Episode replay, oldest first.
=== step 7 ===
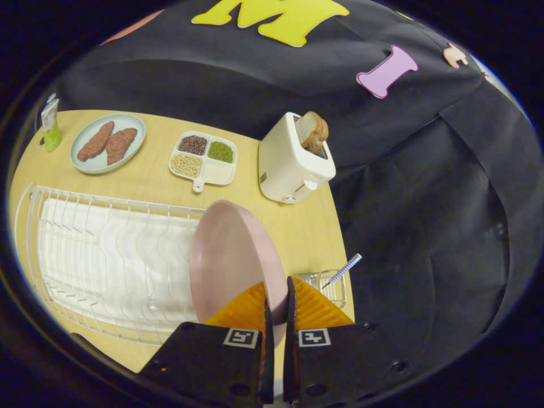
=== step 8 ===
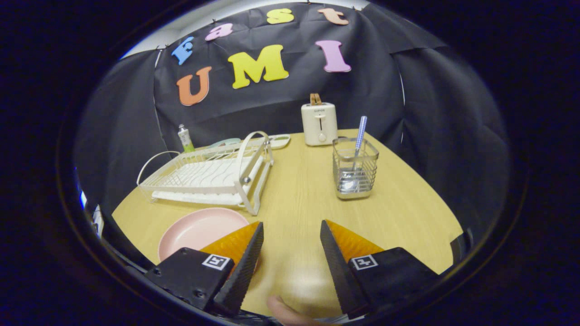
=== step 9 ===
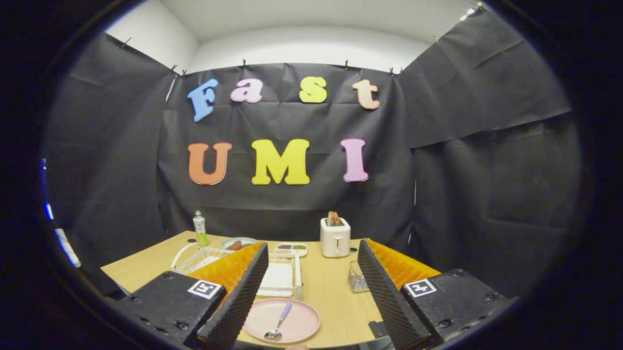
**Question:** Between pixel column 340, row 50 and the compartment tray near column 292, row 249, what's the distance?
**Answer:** Between pixel column 340, row 50 and the compartment tray near column 292, row 249, the distance is 1655 millimetres.

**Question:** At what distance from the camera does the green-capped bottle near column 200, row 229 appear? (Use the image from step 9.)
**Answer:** The depth of the green-capped bottle near column 200, row 229 is 720 millimetres.

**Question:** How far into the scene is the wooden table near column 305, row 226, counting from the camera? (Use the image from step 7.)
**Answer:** The camera depth at the wooden table near column 305, row 226 is 487 millimetres.

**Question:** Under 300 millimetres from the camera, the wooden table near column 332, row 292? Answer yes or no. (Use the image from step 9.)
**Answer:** no

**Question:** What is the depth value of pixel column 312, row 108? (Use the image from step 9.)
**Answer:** In camera coordinates, pixel column 312, row 108 has a depth of 1079 millimetres.

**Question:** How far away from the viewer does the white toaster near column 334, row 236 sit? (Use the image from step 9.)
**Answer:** Looking through the camera, the white toaster near column 334, row 236 is about 713 millimetres away.

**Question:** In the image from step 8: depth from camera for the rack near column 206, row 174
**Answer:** Relative to the camera, the rack near column 206, row 174 sits at a depth of 393 millimetres.

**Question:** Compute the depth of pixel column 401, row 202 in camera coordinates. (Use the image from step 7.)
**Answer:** The distance from the camera to pixel column 401, row 202 is 680 millimetres.

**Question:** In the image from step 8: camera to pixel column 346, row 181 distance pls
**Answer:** Relative to the camera, pixel column 346, row 181 sits at a depth of 242 millimetres.

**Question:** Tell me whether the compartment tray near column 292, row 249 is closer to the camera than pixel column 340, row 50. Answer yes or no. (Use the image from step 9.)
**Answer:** yes

